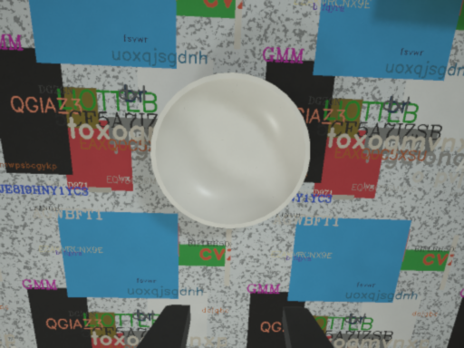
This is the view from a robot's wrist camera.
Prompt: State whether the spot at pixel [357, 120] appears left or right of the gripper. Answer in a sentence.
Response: The side of the gripper that the spot at pixel [357, 120] is on is the right.

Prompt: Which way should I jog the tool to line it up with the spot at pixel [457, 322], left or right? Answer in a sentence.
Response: The spot at pixel [457, 322] is positioned to the gripper's right.

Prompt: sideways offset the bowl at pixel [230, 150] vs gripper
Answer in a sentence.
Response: The lateral shift required before the jaws line up with the bowl is 0.2 inches left.

